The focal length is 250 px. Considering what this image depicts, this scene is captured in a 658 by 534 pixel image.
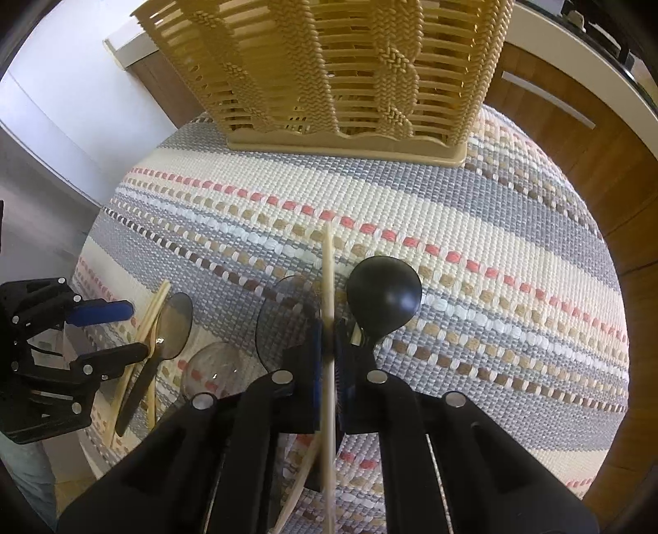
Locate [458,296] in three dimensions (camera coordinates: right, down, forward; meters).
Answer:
(0.071, 0.016, 0.125)

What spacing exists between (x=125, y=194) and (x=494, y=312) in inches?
13.36

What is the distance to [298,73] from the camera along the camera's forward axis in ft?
0.329

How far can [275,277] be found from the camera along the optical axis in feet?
0.477

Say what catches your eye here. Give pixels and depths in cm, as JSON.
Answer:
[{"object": "single wooden chopstick", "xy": [328, 279], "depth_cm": 13.3}, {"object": "black spoon", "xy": [385, 300], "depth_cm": 12.2}, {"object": "smoky spoon", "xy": [284, 316], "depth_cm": 13.8}]

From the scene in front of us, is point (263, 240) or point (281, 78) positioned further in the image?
point (263, 240)

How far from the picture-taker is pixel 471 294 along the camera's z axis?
124mm

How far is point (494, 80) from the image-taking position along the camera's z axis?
18.1 centimetres

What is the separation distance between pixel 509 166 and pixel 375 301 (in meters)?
0.143

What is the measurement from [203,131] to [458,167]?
22.6cm

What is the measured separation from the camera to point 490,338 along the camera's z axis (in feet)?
0.380

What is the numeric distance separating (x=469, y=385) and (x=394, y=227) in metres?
0.100

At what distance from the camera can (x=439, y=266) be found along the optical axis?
5.17 inches

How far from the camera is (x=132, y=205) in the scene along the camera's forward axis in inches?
7.64

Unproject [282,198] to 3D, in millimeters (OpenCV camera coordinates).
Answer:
(-30, -45, 160)

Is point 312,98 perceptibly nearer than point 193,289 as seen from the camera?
Yes

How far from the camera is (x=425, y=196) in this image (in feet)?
0.473

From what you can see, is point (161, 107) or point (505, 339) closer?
point (505, 339)
